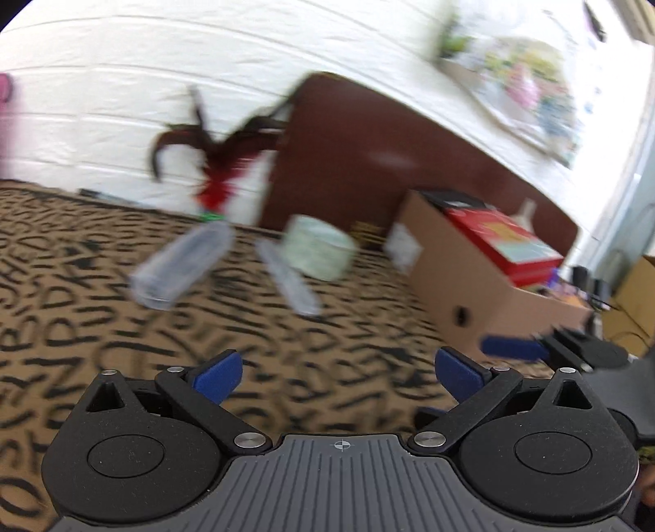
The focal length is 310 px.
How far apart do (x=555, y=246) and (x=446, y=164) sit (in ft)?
1.558

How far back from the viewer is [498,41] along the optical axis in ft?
1.036

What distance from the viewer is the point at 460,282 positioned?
359mm

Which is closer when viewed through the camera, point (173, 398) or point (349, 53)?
point (173, 398)

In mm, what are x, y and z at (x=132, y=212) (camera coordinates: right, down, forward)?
(-283, -90, 340)

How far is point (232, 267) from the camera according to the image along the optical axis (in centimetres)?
32.8

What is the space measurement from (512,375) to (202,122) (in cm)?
41.7

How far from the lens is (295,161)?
0.417 m

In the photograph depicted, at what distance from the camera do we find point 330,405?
0.231 meters

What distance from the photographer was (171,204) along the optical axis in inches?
15.86

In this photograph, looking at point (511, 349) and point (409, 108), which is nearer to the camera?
point (511, 349)

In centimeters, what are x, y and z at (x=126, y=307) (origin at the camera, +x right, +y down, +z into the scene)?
(-18.3, 2.5, 21.6)

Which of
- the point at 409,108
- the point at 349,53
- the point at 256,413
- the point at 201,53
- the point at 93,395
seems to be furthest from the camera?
the point at 409,108

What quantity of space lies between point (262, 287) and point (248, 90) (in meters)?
0.271

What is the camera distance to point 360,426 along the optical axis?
22.2 cm

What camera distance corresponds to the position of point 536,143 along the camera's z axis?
0.507 metres

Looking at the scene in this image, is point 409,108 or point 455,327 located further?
point 409,108

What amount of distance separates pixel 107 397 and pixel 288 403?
0.163m

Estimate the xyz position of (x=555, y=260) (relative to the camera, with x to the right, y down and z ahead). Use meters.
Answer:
(0.265, -0.022, 0.307)

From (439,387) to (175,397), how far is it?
277 mm

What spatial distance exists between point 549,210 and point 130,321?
0.825 m

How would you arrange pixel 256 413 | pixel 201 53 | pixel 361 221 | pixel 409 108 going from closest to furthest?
1. pixel 256 413
2. pixel 201 53
3. pixel 409 108
4. pixel 361 221

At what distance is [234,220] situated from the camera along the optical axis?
0.445 metres
